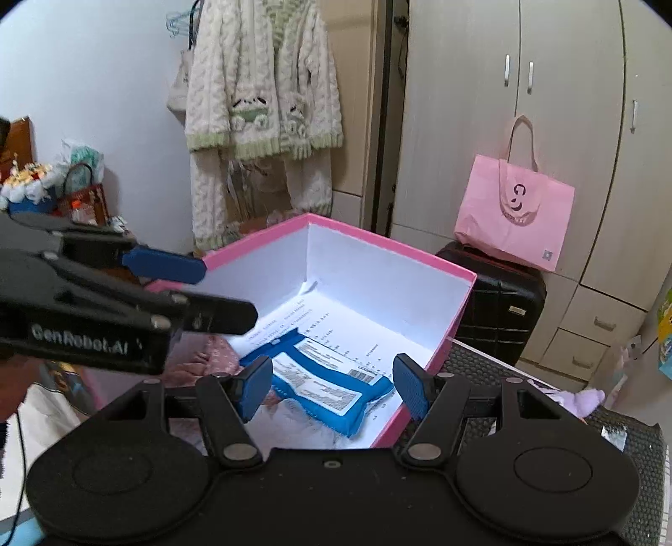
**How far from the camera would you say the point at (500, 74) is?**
Somewhere near 64.9 centimeters.

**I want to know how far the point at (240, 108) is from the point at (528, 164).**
Just about 86.4 centimeters.

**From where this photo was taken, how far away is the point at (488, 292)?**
That's 77.1 centimeters.

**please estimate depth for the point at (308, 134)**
That's 100.5 centimeters.

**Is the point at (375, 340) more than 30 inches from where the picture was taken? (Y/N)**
N

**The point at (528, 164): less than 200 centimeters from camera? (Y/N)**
Y

